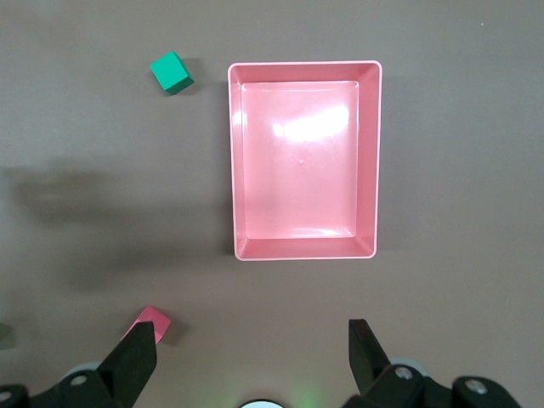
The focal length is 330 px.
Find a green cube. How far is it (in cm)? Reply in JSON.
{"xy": [168, 68], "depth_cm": 55.7}
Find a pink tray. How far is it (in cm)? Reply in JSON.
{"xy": [304, 118], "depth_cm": 61.6}
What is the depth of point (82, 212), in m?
0.650
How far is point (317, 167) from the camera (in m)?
0.632
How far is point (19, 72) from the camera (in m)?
0.604
